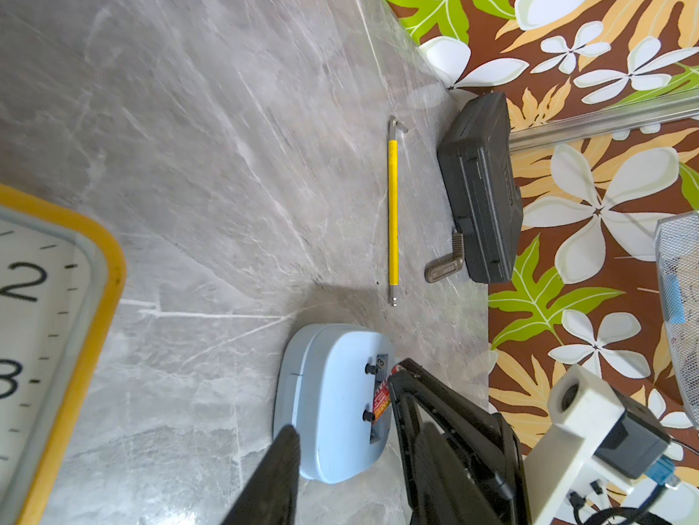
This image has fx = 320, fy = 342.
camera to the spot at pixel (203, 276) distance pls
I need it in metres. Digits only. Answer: 0.177
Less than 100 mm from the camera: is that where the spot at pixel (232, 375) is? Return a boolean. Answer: False
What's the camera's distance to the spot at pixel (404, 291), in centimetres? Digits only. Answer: 36.2
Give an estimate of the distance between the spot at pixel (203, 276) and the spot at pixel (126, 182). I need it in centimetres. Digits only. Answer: 5.4
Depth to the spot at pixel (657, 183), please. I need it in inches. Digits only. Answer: 21.7
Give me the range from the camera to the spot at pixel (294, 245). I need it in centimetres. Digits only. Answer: 23.1
